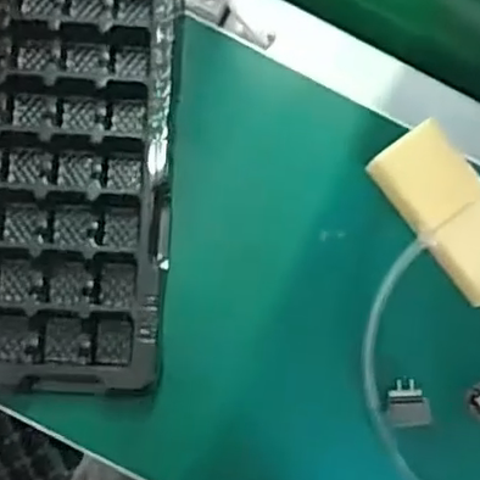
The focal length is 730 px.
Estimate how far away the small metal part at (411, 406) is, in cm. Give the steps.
Edge pixels: (409, 378), (409, 428)
Actual span ≈ 3.2 cm
Apparent span = 428 − 378 = 50 px
Distance = focal length × actual span / apparent span = 730 × 3.2 / 50 = 46.7 cm
